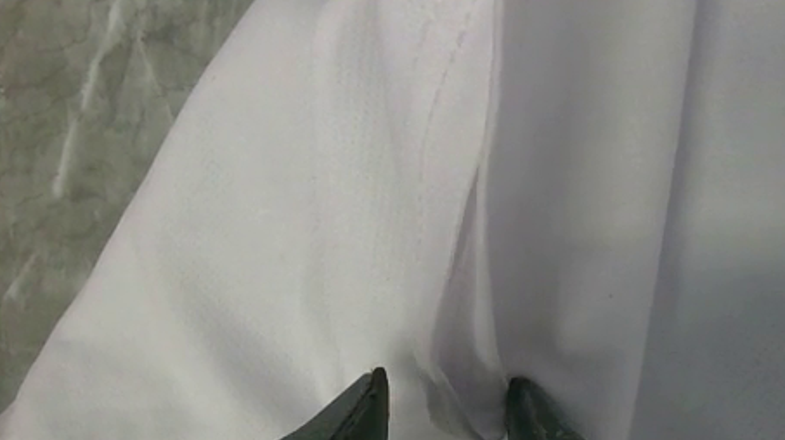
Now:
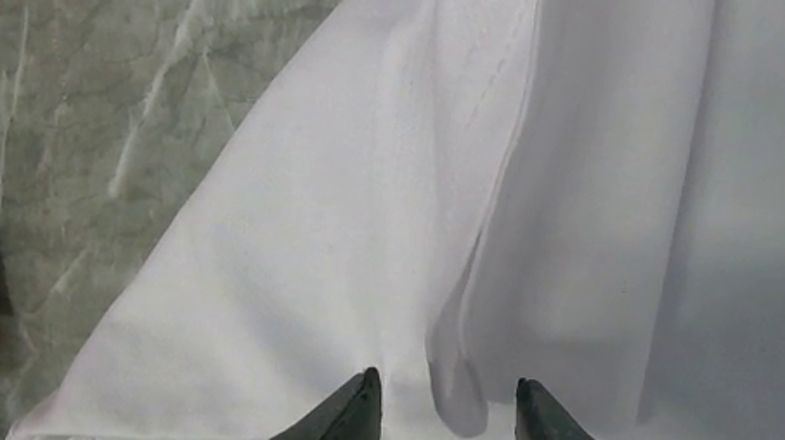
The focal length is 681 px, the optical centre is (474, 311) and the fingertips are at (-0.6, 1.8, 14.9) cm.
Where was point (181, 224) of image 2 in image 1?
[127, 224]
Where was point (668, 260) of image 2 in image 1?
[659, 258]
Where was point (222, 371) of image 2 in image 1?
[176, 392]
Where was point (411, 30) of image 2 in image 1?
[346, 6]
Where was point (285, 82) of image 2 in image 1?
[220, 66]
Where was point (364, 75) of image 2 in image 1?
[294, 55]
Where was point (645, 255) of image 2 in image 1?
[635, 252]
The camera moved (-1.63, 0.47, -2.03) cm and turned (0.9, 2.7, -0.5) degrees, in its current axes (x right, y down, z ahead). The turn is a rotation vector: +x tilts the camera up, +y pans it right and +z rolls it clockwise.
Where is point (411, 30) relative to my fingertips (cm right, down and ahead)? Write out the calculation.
In image 1: (346, 6)
Lens distortion: small
With the camera's turn undone = (346, 6) rotated by (-0.9, -2.7, 0.5) degrees = (316, 15)
Shift in x = 316 - 411 = -95 px
Pixels from centre = 316 - 474 = -158 px
Depth = (focal length × move right - pixels from centre × move ahead) / shift = (681 × (-1.63) - (-158) × (-2.03)) / (-95) = (-1110.03 - 320.74) / (-95) = -1430.77 / (-95) = 15.1 cm
Right of the camera = (x - centre x) × depth / focal length = (411 - 474) × 15.1 / 681 = -1.4 cm
Down from the camera = (y - centre y) × depth / focal length = (30 - 311) × 15.1 / 681 = -6.2 cm
From the fingertips = (right, down, depth) - fingertips = (-1.4, -6.2, 15.1) - (-0.6, 1.8, 14.9) = (-0.8, -8.0, 0.2) cm
Is that point where the fingertips would close? no
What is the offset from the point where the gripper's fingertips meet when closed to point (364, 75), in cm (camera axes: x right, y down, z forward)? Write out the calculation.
In image 1: (294, 55)
Lens distortion: small
With the camera's turn undone = (294, 55) rotated by (-0.9, -2.7, 0.5) degrees = (263, 62)
Shift in x = 263 - 364 = -101 px
Pixels from centre = 263 - 474 = -211 px
Depth = (focal length × move right - pixels from centre × move ahead) / shift = (681 × (-1.63) - (-211) × (-2.03)) / (-101) = (-1110.03 - 428.33) / (-101) = -1538.36 / (-101) = 15.2 cm
Right of the camera = (x - centre x) × depth / focal length = (364 - 474) × 15.2 / 681 = -2.5 cm
Down from the camera = (y - centre y) × depth / focal length = (75 - 311) × 15.2 / 681 = -5.3 cm
From the fingertips = (right, down, depth) - fingertips = (-2.5, -5.3, 15.2) - (-0.6, 1.8, 14.9) = (-1.9, -7.1, 0.3) cm
Is that point where the fingertips would close? no
